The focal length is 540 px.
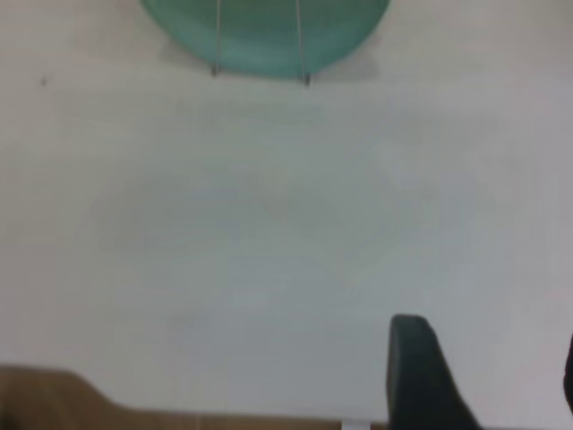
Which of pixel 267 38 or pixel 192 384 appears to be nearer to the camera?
pixel 192 384

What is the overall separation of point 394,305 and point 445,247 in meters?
0.066

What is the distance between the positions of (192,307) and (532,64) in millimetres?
384

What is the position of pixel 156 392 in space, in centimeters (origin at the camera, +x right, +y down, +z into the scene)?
(-9.1, 12.6, 39.8)

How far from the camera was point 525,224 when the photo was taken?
1.492ft

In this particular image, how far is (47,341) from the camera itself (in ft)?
1.346

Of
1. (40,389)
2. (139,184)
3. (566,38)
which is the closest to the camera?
(40,389)

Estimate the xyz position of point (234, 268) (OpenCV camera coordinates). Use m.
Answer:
(-0.038, 0.039, 0.435)

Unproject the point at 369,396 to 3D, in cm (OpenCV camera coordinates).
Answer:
(6.4, 12.9, 39.9)

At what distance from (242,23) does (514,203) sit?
0.940 feet

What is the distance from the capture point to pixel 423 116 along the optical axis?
49.3 cm

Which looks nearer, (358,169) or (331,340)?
(331,340)

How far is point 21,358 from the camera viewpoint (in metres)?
0.405

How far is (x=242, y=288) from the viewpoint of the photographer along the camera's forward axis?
429 mm

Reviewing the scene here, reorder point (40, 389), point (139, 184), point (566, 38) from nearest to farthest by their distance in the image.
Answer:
point (40, 389) < point (139, 184) < point (566, 38)

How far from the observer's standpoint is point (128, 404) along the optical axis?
39.4 cm

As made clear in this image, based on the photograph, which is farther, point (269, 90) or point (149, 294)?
point (269, 90)

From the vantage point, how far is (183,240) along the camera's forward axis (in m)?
0.443

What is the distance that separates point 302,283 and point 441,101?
21.6cm

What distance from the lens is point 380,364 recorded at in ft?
1.340

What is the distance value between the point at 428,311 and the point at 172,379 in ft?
0.659

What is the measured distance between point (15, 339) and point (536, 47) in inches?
20.55

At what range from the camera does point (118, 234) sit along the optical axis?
0.444 m
